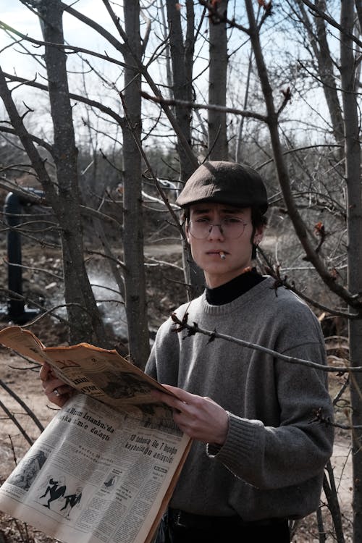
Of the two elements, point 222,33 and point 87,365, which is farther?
point 222,33

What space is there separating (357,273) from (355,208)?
32cm

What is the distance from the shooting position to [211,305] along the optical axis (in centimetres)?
207

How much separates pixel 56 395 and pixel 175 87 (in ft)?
5.32

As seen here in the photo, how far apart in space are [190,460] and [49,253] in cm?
1880

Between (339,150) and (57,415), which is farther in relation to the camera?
(339,150)

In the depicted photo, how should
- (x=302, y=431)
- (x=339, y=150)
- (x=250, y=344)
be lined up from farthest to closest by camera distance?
(x=339, y=150) → (x=302, y=431) → (x=250, y=344)

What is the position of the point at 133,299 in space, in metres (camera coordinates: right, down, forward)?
(-0.24, 0.14, 3.35)

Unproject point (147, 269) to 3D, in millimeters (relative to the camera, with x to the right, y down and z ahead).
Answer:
(-977, -53, 19094)

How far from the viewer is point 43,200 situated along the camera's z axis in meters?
3.34

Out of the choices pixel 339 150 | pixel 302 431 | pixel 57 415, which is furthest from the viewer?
pixel 339 150

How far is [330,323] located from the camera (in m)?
12.6

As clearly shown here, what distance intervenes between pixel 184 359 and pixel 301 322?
18.2 inches

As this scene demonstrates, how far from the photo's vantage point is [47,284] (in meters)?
17.1

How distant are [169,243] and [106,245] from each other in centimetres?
2005

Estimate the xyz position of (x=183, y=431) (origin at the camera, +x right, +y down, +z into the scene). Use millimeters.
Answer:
(7, 426, 1745)

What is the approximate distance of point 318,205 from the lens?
487cm

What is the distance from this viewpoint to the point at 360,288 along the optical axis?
3.19 meters

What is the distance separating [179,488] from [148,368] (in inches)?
18.1

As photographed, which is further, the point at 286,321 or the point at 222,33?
the point at 222,33

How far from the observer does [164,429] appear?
1848 millimetres

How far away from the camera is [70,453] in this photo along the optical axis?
1930 mm

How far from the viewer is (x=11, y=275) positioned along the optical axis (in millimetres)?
12656
